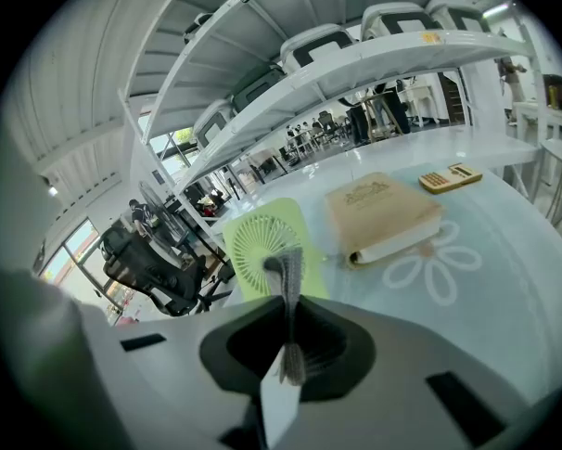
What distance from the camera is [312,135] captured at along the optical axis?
4.034 m

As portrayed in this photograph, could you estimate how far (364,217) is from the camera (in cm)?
20.4

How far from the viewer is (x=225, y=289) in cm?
143.1

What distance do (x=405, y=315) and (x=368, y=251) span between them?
0.094 m

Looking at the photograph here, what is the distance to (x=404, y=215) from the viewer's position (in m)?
0.156

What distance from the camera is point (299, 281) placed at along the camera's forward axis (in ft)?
0.322

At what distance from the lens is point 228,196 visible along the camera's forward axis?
4499 millimetres

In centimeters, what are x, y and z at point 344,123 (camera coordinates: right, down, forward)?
(207.2, -339.4, 377.0)

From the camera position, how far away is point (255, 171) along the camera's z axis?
84.10 inches

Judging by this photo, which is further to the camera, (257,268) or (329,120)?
(329,120)

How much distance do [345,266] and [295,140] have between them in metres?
4.744

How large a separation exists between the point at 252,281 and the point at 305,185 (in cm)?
57.4

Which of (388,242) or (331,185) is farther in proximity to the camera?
(331,185)

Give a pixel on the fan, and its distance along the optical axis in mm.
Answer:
(260, 242), 180 mm

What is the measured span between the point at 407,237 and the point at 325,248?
0.149 meters

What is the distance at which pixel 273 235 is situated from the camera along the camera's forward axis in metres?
0.171

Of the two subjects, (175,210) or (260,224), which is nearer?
(260,224)

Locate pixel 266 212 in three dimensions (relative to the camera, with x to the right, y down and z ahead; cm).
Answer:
(-1.8, -1.6, 17.2)
